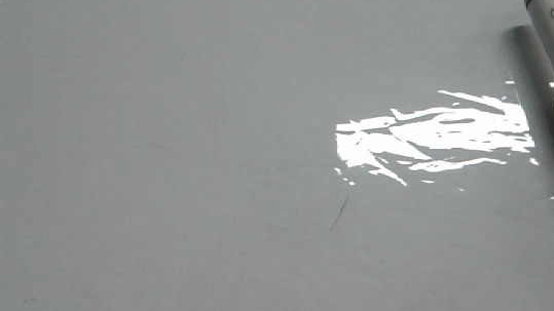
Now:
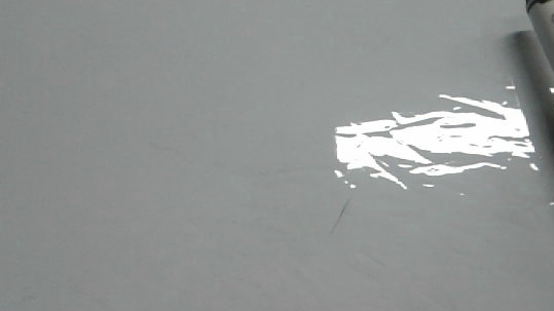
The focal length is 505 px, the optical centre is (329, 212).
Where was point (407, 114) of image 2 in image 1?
[406, 110]
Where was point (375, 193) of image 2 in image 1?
[375, 190]
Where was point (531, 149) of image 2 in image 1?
[531, 143]
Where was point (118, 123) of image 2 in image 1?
[117, 124]
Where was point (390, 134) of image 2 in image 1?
[389, 131]
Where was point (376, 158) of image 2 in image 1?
[375, 155]
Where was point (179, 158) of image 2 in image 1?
[178, 158]
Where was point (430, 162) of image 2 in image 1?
[429, 158]
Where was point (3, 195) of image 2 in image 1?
[3, 197]
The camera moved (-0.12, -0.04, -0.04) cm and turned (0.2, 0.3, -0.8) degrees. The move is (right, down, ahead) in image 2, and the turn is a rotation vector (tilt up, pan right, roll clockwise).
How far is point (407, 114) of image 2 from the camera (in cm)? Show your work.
Same point in image 1: (406, 110)
Lens distortion: small
Corrected for the turn = (406, 110) rotated by (-0.2, -0.3, 0.8) degrees = (405, 113)
Disparity in x = 405 − 407 = -2 px, too small to triangulate
Depth ≈ 23.4 cm
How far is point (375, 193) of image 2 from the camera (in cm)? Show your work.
Same point in image 1: (375, 190)
Lens distortion: small
Corrected for the turn = (375, 190) rotated by (-0.2, -0.3, 0.8) degrees = (373, 192)
Disparity in x = 373 − 375 = -2 px, too small to triangulate
Depth ≈ 22.0 cm
